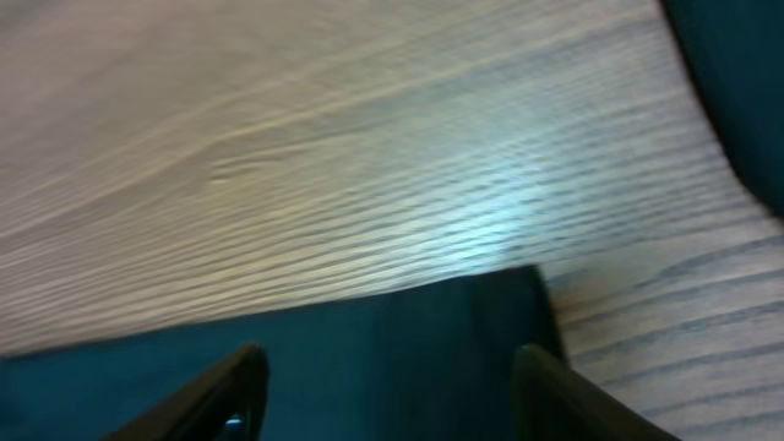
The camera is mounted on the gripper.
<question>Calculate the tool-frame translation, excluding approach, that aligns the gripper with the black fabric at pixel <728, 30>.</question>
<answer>right by 11.3 centimetres; up by 7.4 centimetres</answer>
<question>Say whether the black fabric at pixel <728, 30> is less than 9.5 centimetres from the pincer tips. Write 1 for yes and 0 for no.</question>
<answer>0</answer>
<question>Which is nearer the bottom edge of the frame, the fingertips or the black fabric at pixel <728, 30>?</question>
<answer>the fingertips</answer>
